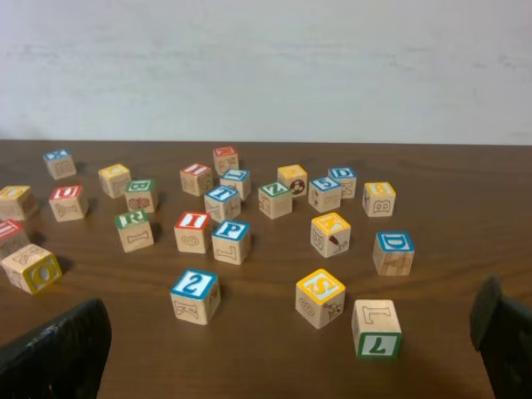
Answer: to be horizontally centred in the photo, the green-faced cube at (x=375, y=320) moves left.
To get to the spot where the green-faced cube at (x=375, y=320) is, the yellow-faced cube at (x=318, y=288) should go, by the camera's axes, 3.9 cm to the right, 1.8 cm down and 2.3 cm back.
